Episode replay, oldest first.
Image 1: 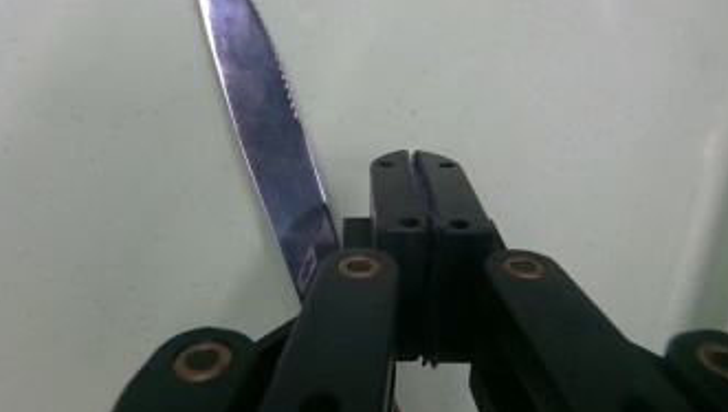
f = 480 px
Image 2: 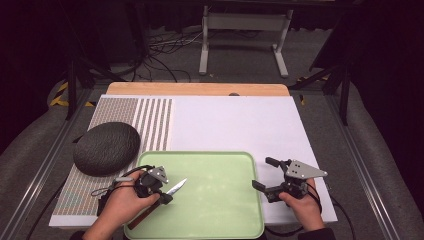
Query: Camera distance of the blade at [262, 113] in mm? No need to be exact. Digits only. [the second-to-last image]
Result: 120
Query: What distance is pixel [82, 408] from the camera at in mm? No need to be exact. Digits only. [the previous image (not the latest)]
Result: 103
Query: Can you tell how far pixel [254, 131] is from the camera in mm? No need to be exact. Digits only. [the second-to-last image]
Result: 119
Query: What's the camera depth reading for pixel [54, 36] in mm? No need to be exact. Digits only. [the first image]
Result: 111
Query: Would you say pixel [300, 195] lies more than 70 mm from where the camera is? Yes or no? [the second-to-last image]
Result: Yes
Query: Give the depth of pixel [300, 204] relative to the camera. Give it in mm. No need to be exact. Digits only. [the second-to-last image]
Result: 118
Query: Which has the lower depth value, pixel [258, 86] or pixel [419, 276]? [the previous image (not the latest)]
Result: pixel [419, 276]
